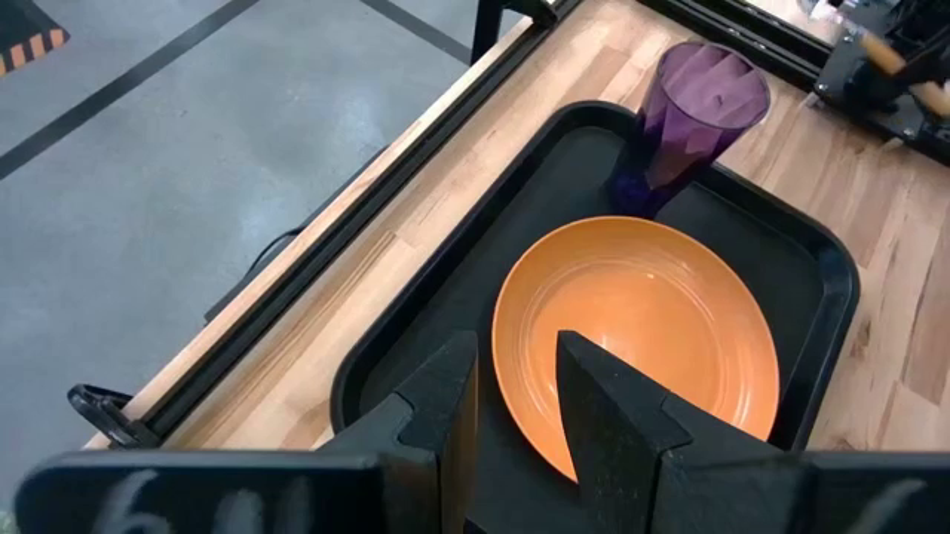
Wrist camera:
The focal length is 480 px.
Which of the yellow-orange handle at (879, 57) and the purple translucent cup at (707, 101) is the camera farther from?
yellow-orange handle
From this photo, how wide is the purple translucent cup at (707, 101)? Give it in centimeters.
8.0
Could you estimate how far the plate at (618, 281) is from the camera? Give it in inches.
18.4
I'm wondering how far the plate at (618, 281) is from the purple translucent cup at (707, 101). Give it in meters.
0.175
